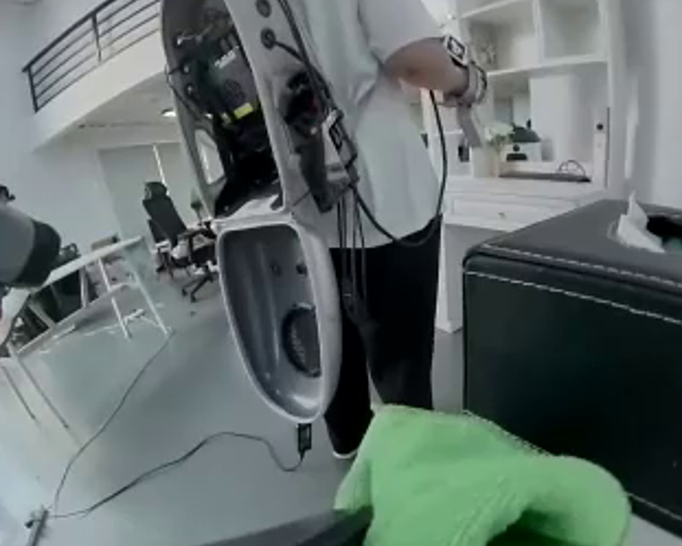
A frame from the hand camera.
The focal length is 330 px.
further back: point x=154, y=97 or point x=555, y=512 = point x=154, y=97
further back: point x=474, y=44 or point x=623, y=468 = point x=474, y=44
further back: point x=529, y=176 or point x=479, y=297 = point x=529, y=176
point x=582, y=536 z-depth (centimetres) = 5.7
point x=623, y=468 / point x=582, y=536 distance (centimetres) = 4.7
